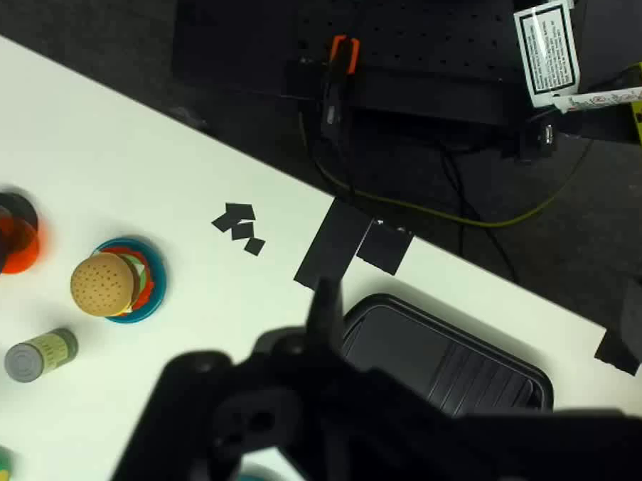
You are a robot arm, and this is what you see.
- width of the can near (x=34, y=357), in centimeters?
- I'd say 3.9 centimeters.
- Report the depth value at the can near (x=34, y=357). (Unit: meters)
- About 0.559 meters.
